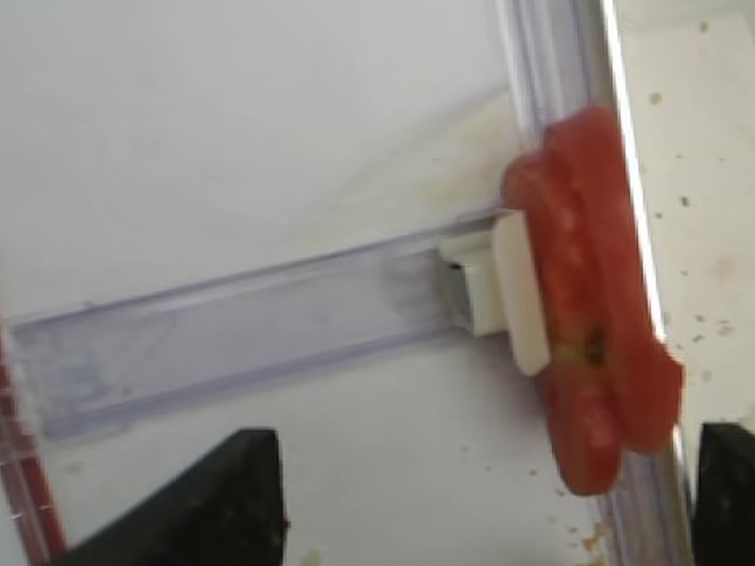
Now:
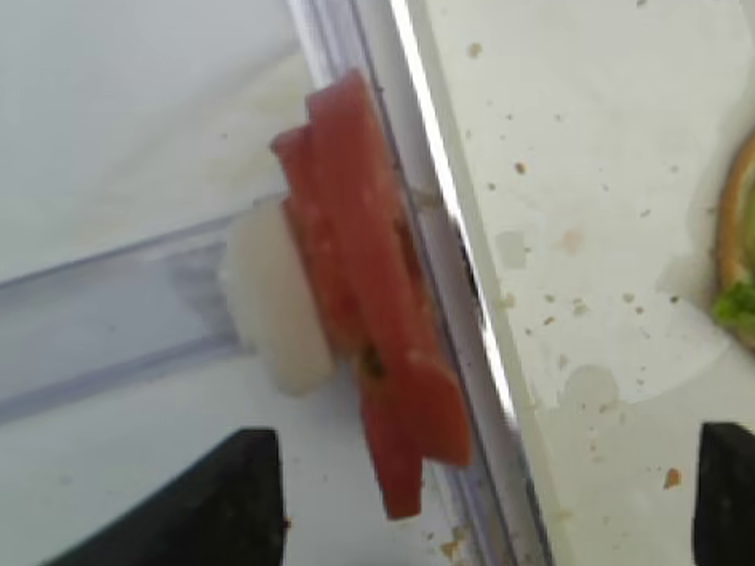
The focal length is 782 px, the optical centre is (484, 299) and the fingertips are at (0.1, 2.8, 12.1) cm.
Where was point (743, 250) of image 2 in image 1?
out of view
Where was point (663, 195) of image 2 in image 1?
out of view
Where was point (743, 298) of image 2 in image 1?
out of view
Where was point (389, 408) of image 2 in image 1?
[603, 391]
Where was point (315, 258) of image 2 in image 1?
[558, 258]
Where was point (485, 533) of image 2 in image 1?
[625, 531]
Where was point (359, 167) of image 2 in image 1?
[616, 180]
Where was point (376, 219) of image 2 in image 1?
[627, 225]
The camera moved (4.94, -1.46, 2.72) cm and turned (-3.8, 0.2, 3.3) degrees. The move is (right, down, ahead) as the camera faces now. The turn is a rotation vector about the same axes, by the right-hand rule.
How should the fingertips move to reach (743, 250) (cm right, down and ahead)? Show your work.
Match in image 1: out of view, so can't triangulate
Depth by eye ≈ 21.6 cm
Right of the camera = (x − centre x) × depth / focal length = (743 − 484) × 21.6 / 782 = 7.2 cm
Down from the camera = (y − centre y) × depth / focal length = (250 − 299) × 21.6 / 782 = -1.4 cm
From the fingertips = (right, down, depth) − fingertips = (7.2, -1.4, 21.6) − (0.1, 2.8, 12.1) = (7.1, -4.2, 9.5) cm
Would closing now pinch that exact spot? no
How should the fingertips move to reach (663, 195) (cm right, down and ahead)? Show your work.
Match in image 1: out of view, so can't triangulate
Depth by eye ≈ 22.3 cm
Right of the camera = (x − centre x) × depth / focal length = (663 − 484) × 22.3 / 782 = 5.1 cm
Down from the camera = (y − centre y) × depth / focal length = (195 − 299) × 22.3 / 782 = -3.0 cm
From the fingertips = (right, down, depth) − fingertips = (5.1, -3.0, 22.3) − (0.1, 2.8, 12.1) = (5.0, -5.8, 10.2) cm
Would closing now pinch that exact spot? no
